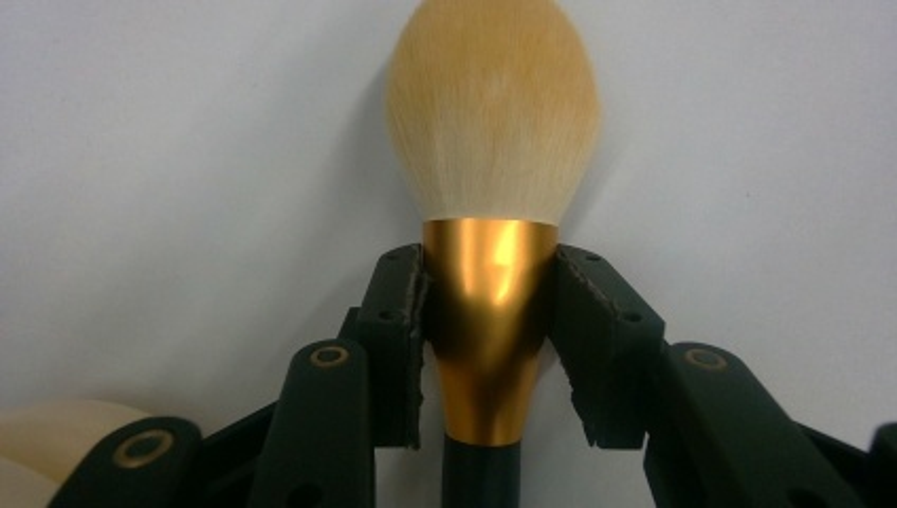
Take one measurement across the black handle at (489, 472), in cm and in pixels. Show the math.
True size: about 1.5 cm
Endpoints: (443, 472), (519, 472)
Size in pixels = 519 - 443 = 76 px
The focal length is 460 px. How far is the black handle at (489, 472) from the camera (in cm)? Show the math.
Depth = focal length * true size / size in pixels = 460 * 1.5 / 76 = 9.1 cm
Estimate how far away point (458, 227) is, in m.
0.084
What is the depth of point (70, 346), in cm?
13.3
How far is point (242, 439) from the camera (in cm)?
6.3
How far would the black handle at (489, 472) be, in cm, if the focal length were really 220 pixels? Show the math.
Depth = focal length * true size / size in pixels = 220 * 1.5 / 76 = 4.3 cm
